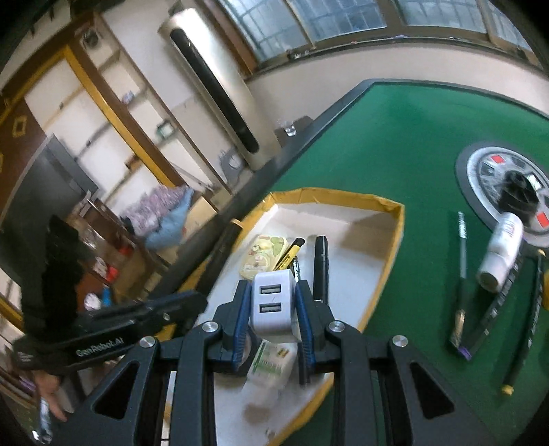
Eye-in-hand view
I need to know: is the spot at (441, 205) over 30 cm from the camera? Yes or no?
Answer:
no
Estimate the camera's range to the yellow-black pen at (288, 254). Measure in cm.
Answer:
Looks like 23.1 cm.
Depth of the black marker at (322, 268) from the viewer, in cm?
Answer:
About 20.7 cm from the camera.
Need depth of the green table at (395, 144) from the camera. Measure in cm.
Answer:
Its depth is about 29.3 cm.
